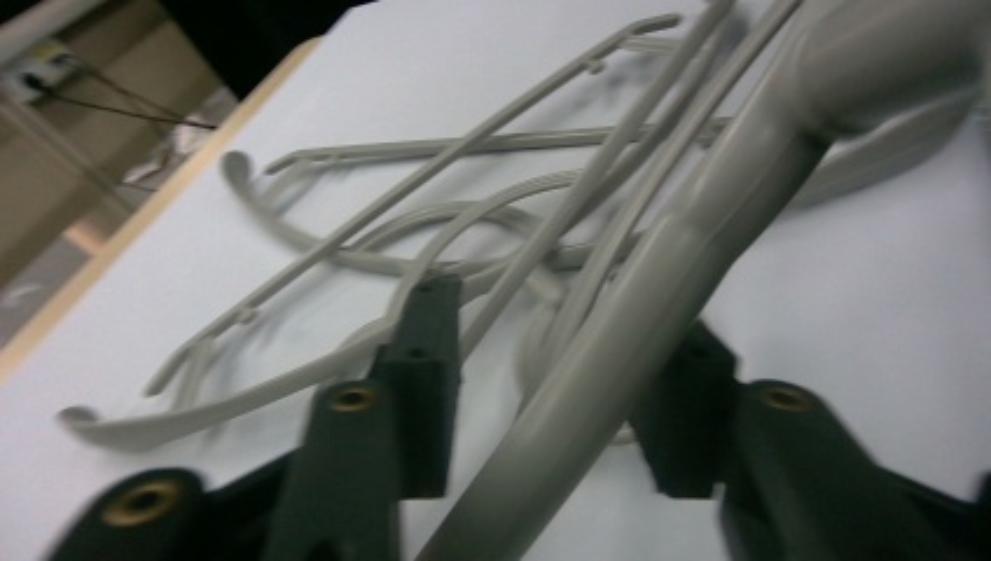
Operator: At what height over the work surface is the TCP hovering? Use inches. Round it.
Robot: 3 inches
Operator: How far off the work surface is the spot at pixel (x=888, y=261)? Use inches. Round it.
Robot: 0 inches
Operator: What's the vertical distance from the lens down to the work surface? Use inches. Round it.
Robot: 7 inches
